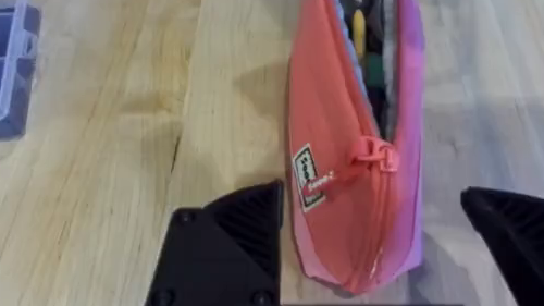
How far off is pixel (453, 256) from whoever took this picture in centimetres?
The camera is 26 cm from pixel (453, 256).
Is pixel (484, 68) more in the foreground than pixel (224, 252)? Reply YES or NO.
NO
Need depth of pixel (324, 19) from the camera. (in centimetres)
Roughly 22 cm.
Could you work out the distance between pixel (185, 22) and pixel (233, 187) in centimetres?
Around 17 cm, point to point.
between pixel (185, 22) and pixel (233, 187) which is further from camera
My answer is pixel (185, 22).
Need depth of pixel (379, 273) from the camera. (in centimetres)
Close to 21 cm.
